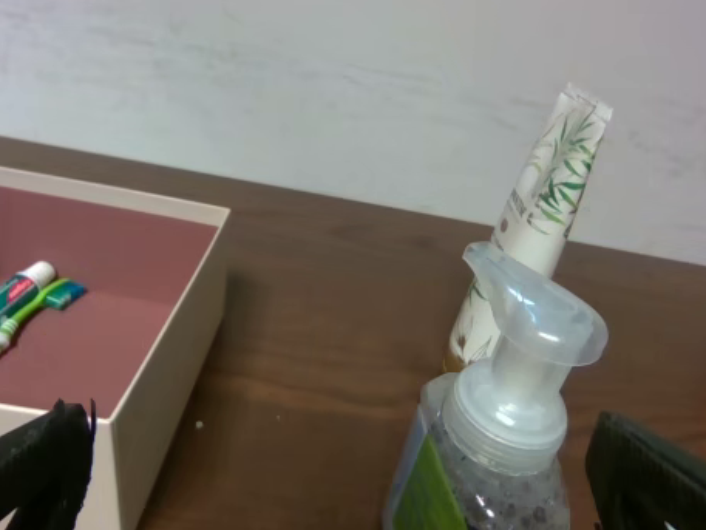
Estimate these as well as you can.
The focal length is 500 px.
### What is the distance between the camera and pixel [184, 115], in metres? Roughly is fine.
About 0.57 m.

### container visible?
Yes.

